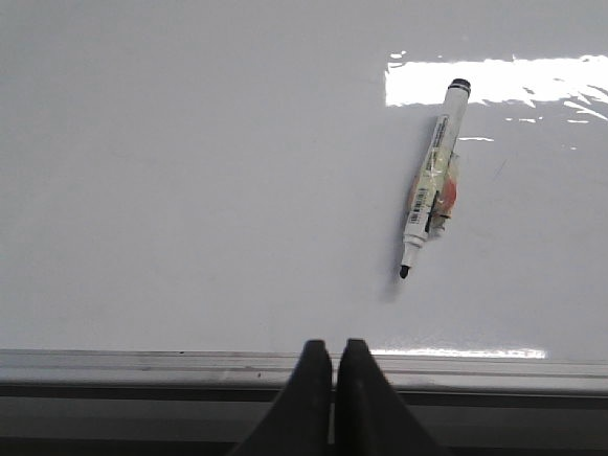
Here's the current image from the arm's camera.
Along the gripper's axis, how far is the uncapped white marker located at 431,185 ahead of the jaws? Roughly is fine. Say it as you would aloud. Twenty-one centimetres
Please report the left/right offset of the uncapped white marker located at 431,185 from the gripper. Roughly is fine. Say it as you would aloud. Six centimetres to the right
